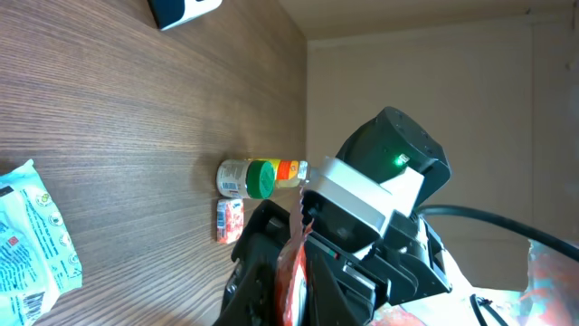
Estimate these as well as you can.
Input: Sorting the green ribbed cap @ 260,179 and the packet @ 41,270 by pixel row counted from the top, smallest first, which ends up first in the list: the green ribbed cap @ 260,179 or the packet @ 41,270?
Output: the green ribbed cap
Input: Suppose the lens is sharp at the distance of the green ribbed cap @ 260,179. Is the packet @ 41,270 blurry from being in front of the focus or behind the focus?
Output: in front of the focus
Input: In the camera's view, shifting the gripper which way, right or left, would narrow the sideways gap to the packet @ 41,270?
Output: left
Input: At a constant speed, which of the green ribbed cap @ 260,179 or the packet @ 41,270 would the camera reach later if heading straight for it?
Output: the green ribbed cap
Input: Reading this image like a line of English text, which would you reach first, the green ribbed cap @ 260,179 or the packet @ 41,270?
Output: the packet
